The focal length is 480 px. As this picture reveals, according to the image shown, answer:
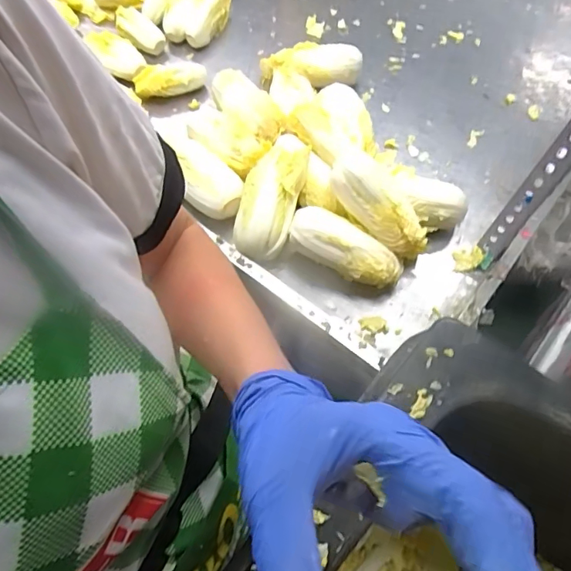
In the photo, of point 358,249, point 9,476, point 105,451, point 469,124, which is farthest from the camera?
point 469,124

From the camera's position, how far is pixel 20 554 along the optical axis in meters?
0.22

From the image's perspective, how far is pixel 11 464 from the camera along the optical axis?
0.681 ft

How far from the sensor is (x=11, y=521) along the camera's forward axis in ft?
0.69

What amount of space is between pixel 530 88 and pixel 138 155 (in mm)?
815

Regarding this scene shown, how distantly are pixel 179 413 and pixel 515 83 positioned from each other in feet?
2.83

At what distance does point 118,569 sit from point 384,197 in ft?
1.61

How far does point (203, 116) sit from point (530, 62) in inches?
24.57

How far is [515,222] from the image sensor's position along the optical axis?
1.984ft

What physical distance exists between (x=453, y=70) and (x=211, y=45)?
45.9 centimetres

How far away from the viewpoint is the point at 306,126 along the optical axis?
0.67 metres

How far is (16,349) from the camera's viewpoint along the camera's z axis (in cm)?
20.8

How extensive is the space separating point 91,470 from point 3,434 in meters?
0.05

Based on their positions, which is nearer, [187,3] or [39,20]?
[39,20]

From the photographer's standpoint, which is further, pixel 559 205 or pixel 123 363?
pixel 559 205

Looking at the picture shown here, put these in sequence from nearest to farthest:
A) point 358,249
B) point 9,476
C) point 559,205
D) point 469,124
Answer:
point 9,476 < point 358,249 < point 469,124 < point 559,205

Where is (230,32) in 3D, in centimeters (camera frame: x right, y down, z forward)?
(-10.7, -48.9, 92.1)

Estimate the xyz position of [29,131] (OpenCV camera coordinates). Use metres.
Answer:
(-0.116, -0.070, 0.215)

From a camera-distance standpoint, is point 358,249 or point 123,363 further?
point 358,249

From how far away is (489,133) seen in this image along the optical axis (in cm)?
80.4

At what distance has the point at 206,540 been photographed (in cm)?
40.9

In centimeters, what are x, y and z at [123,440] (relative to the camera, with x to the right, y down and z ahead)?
(-8.4, 8.0, 24.7)

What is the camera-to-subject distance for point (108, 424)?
0.24m
